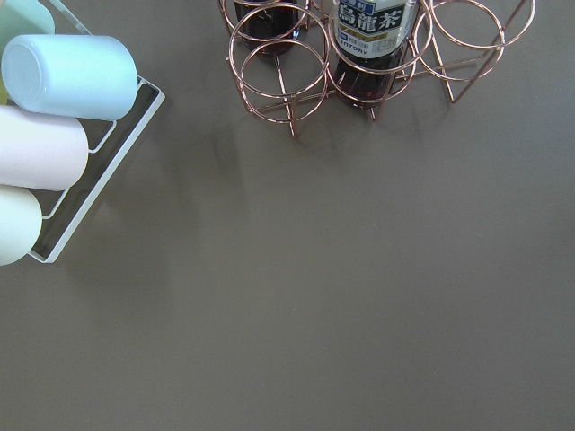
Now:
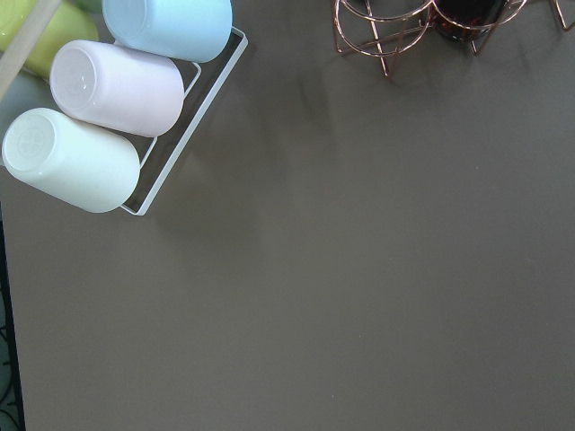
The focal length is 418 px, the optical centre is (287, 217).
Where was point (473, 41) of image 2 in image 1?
[371, 109]
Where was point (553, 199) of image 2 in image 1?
[441, 256]
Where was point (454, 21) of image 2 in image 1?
[349, 95]
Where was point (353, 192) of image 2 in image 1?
[260, 244]
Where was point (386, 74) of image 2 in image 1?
[293, 134]
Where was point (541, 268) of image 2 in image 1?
[429, 320]
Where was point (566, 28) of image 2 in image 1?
[453, 100]
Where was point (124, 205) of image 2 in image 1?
[34, 252]
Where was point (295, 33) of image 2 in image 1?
[210, 91]
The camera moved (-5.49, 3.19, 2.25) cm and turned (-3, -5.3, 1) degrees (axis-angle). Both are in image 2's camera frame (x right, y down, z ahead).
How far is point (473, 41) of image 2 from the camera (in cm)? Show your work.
Match in image 1: (371, 109)
Lens distortion: small
Without the rotation = (371, 109) rotated by (3, 5.3, -1) degrees = (412, 81)
Shift in x = 412 - 473 = -61 px
Pixels from centre = 412 - 287 = 125 px
Depth = (focal length * move right - pixels from centre * move ahead) / shift = (418 * (-5.49) - 125 * 2.25) / (-61) = (-2294.82 - 281.25) / (-61) = -2576.07 / (-61) = 42.2 cm
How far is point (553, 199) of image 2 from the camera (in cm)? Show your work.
Match in image 1: (441, 256)
Lens distortion: small
Without the rotation = (441, 256) rotated by (3, 5.3, -1) degrees = (486, 232)
Shift in x = 486 - 553 = -67 px
Pixels from centre = 486 - 287 = 199 px
Depth = (focal length * move right - pixels from centre * move ahead) / shift = (418 * (-5.49) - 199 * 2.25) / (-67) = (-2294.82 - 447.75) / (-67) = -2742.57 / (-67) = 40.9 cm
